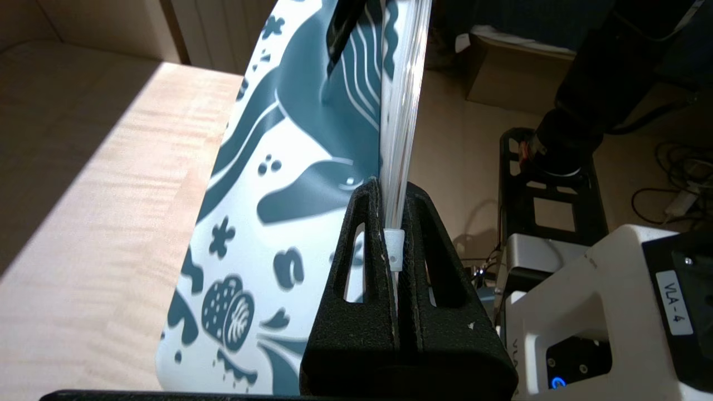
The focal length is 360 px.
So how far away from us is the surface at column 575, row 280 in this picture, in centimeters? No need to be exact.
~33 centimeters
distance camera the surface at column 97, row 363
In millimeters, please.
~220 millimeters
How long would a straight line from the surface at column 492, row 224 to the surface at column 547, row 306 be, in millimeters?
~870 millimeters
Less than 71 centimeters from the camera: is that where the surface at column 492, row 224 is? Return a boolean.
False
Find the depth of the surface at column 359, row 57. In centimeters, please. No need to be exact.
~14 centimeters
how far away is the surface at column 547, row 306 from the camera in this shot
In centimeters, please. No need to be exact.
~37 centimeters
